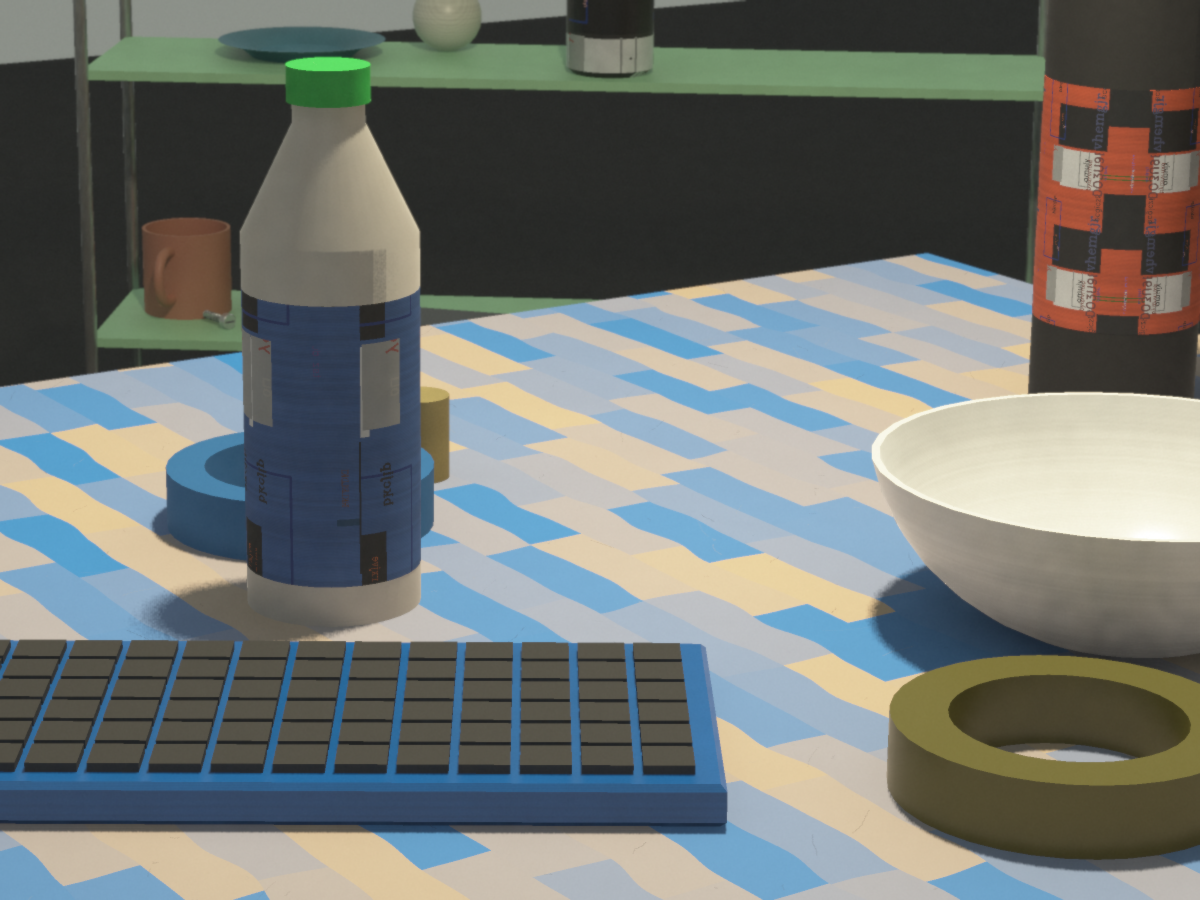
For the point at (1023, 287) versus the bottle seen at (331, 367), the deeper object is the point at (1023, 287).
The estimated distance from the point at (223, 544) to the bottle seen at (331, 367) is 5.1 inches.
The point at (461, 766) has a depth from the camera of 37.8 inches.
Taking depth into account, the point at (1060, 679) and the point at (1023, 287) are 25.9 inches apart.
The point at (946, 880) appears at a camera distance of 36.3 inches.
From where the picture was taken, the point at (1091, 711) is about 40.3 inches away.
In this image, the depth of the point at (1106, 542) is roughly 41.2 inches.
